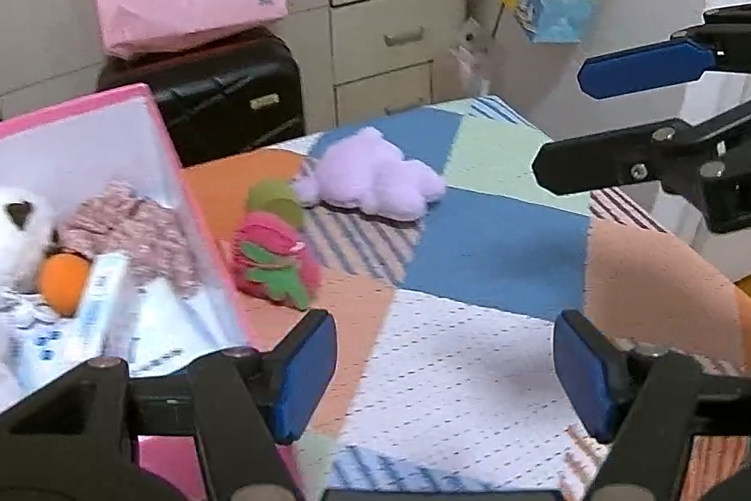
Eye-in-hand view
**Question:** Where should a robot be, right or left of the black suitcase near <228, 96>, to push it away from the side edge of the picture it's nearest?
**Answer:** Left.

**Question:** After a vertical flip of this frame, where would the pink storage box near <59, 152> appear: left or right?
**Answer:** Left.

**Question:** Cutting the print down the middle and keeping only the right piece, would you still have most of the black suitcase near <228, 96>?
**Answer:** No.

